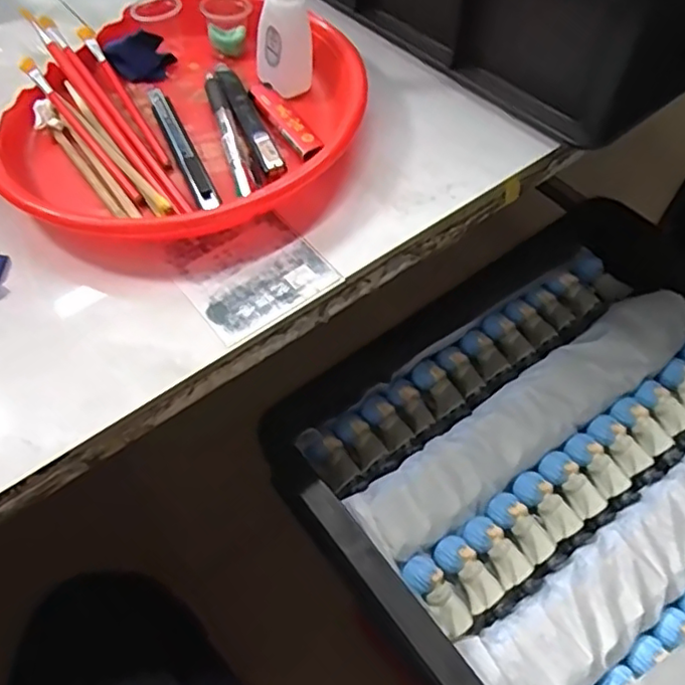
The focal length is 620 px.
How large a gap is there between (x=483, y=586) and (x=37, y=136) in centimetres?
44.7

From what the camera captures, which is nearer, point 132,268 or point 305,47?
point 132,268

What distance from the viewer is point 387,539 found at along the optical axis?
0.459 m

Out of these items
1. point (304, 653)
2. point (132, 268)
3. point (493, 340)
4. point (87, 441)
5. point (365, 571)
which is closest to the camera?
point (87, 441)

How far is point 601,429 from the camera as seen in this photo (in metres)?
0.522

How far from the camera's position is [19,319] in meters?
0.349

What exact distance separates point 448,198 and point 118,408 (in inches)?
9.41

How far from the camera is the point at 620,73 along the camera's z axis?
370mm

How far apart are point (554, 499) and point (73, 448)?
1.162ft

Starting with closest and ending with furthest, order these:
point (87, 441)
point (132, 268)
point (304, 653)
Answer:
point (87, 441)
point (132, 268)
point (304, 653)

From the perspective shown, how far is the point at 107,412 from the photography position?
1.022ft

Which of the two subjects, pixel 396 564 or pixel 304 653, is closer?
pixel 396 564

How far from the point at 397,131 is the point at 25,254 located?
0.262m

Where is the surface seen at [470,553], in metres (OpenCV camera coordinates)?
(0.092, 0.154, 0.458)

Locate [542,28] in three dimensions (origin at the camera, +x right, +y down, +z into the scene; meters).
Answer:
(0.122, -0.192, 0.396)

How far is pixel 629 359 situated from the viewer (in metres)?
0.543

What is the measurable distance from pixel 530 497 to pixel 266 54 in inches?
14.98

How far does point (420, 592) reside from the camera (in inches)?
17.68

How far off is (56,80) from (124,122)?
0.076m

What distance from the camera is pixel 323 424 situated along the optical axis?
522 mm

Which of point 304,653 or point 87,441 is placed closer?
point 87,441

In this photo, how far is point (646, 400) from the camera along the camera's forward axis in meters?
0.542

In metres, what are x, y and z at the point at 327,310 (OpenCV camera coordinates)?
(-0.010, -0.019, 0.373)
